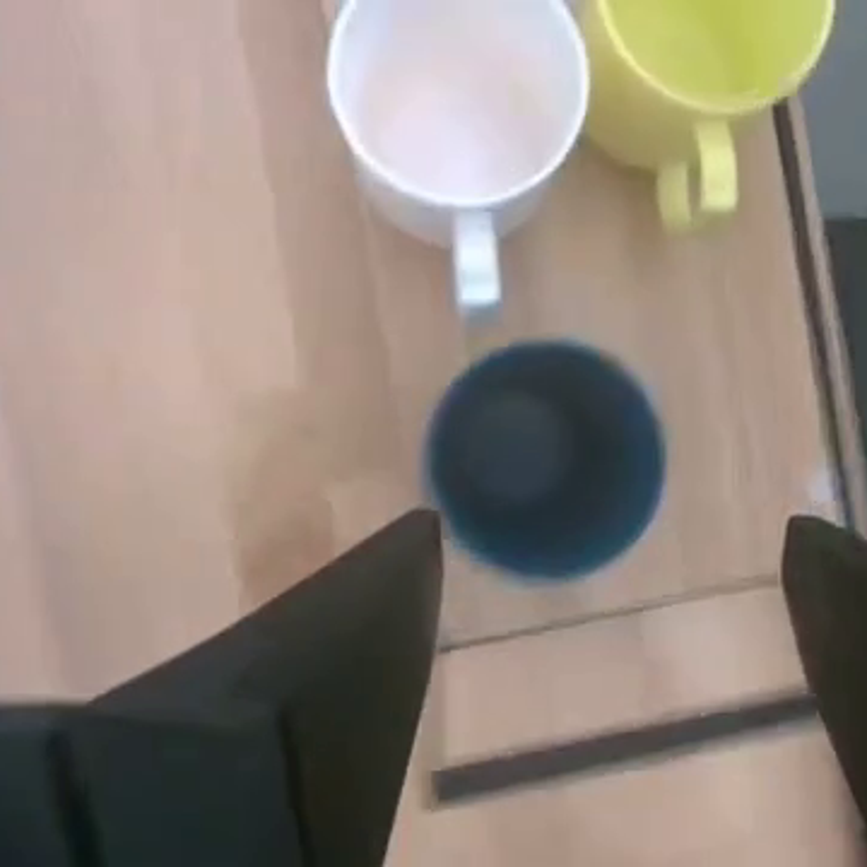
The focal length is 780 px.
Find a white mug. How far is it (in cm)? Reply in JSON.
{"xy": [458, 73], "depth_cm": 26.4}
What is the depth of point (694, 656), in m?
0.41
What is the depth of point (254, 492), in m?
0.38
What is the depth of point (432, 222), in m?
0.28
